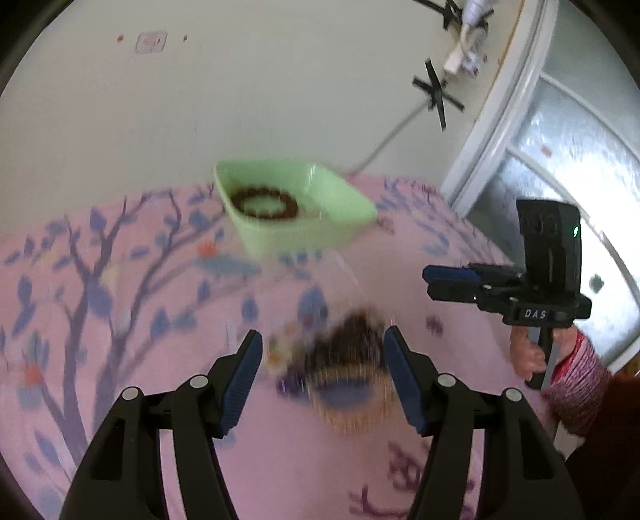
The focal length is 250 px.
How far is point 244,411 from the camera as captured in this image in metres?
0.145

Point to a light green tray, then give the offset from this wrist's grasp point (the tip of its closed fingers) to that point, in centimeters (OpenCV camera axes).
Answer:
[340, 208], offset (2.8, -12.4, 20.7)

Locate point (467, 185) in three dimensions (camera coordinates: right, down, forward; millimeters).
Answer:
(441, -263, 612)

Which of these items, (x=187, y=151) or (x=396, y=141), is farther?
(x=396, y=141)

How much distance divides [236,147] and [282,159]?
0.078 metres

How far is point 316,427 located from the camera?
15.1 cm

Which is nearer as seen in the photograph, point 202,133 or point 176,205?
point 202,133

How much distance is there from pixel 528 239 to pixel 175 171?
0.431 meters

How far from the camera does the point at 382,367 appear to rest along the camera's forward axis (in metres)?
0.193

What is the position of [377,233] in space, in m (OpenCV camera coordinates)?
(0.085, -0.058, 0.360)

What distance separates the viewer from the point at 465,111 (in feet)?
1.504

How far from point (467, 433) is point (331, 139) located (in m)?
0.413

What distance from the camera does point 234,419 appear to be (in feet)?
0.230

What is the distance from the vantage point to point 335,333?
0.659ft

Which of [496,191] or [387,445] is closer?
[387,445]

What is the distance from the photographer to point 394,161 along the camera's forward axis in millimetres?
481

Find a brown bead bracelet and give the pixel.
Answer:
(263, 203)

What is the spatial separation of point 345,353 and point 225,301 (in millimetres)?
112

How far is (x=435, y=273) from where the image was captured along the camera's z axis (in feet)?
0.688
